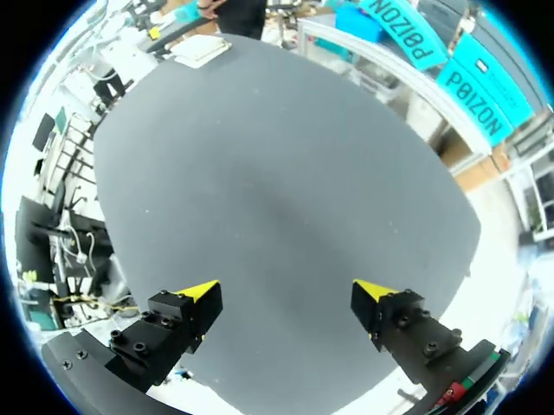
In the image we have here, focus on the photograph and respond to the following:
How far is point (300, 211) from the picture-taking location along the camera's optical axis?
28.1cm

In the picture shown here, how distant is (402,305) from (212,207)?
288 mm

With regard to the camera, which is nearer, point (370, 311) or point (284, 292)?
point (370, 311)

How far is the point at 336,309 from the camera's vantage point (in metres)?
0.247

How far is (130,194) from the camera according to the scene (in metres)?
0.300

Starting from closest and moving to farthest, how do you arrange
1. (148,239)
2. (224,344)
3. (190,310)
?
(190,310), (224,344), (148,239)

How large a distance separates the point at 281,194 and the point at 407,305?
245 mm

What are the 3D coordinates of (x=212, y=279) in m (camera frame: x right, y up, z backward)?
(-0.117, -0.102, -0.262)

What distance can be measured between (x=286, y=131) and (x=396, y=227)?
25.8 cm

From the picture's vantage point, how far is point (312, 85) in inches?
13.39

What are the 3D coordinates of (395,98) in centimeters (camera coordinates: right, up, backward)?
(75.1, 81.1, -91.4)

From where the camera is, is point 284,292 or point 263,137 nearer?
point 284,292

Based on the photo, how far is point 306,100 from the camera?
1.079ft

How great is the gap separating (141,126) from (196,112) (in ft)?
0.644

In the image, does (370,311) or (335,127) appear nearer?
(370,311)

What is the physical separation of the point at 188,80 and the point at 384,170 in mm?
563

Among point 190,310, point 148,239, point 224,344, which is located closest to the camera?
point 190,310

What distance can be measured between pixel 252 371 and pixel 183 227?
0.277m

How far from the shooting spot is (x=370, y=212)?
27.8cm

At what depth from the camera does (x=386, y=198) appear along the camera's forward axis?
0.282 metres

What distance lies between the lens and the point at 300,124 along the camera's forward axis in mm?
315

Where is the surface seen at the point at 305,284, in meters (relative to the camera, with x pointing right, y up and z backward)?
(0.027, -0.102, -0.257)

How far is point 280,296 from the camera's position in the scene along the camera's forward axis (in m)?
0.254
